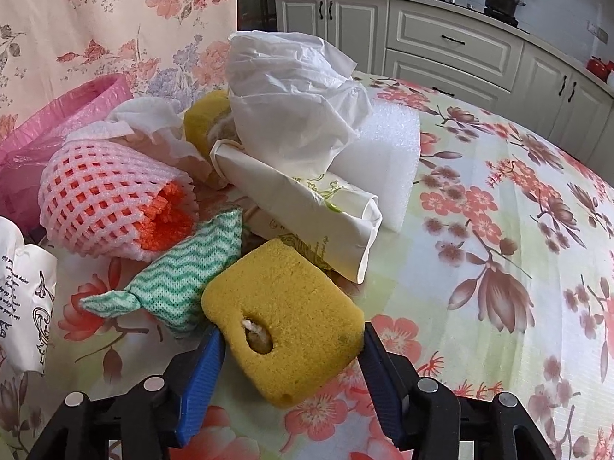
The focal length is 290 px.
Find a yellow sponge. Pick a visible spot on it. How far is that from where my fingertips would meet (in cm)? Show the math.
Where the fingertips would meet: at (292, 338), depth: about 12.9 cm
Yellow sponge: at (283, 315), depth: about 11.5 cm
Ahead = object depth - fingertip depth = 11.5 - 12.9 = -1.4 cm
Right of the fingertips: about -0.4 cm
Down from the fingertips: about -1.4 cm
Total distance = sqrt(ahead^2 + right^2 + down^2) = sqrt((-1.4)^2 + (-0.4)^2 + (-1.4)^2) = 2.0 cm
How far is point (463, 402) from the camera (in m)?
0.07
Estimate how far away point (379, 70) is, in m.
1.34
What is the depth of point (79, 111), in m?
0.19
